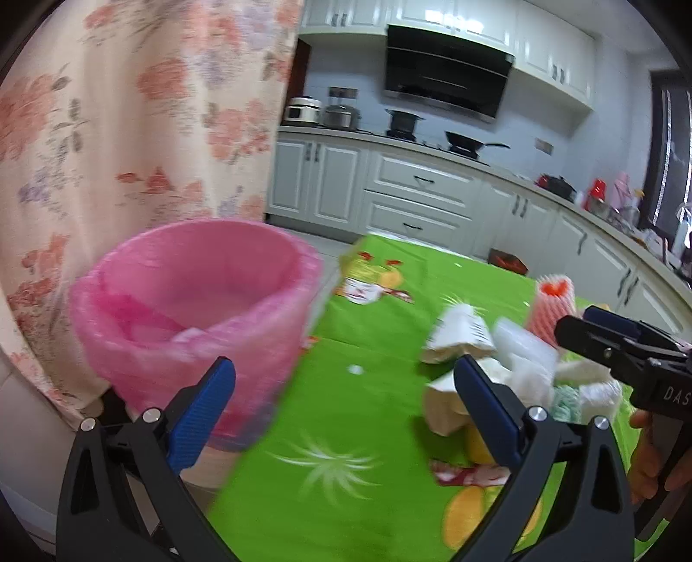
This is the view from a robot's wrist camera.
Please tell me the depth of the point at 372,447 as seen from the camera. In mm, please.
180 mm
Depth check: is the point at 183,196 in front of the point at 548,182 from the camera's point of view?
Yes
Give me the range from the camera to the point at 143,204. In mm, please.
303 mm
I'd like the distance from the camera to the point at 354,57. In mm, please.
1640 mm
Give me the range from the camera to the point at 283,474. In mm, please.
153 mm
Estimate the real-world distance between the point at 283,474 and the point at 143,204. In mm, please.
392 mm
